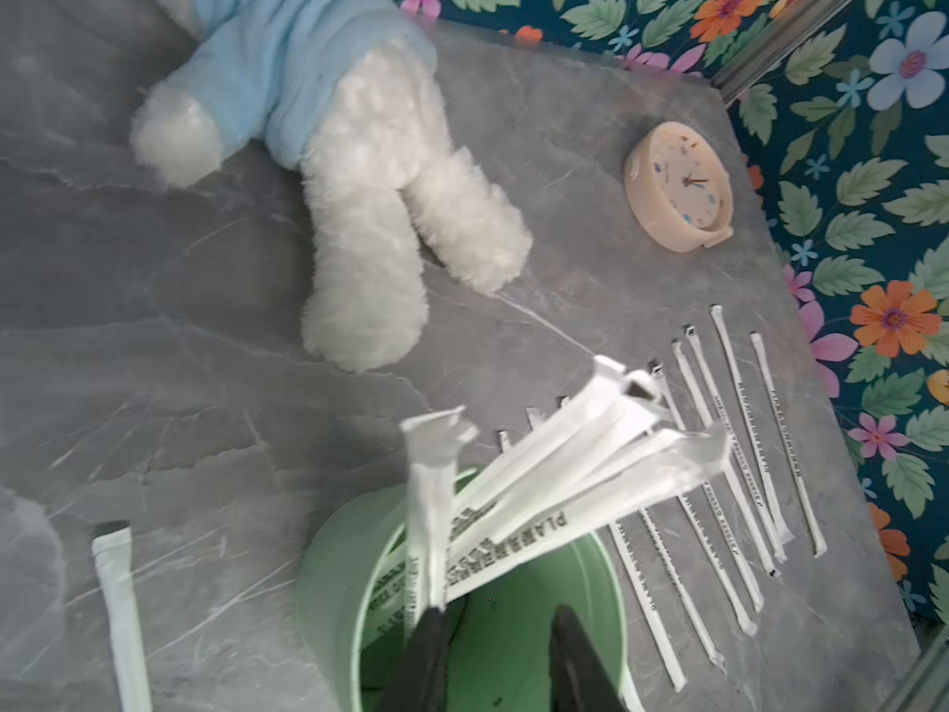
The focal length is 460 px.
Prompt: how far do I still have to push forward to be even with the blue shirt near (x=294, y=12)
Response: About 8.9 inches.

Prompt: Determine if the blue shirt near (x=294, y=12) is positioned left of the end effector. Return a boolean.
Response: True

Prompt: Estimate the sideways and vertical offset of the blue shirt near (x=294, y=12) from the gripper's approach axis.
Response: 4.2 inches to the left, 5.2 inches up.

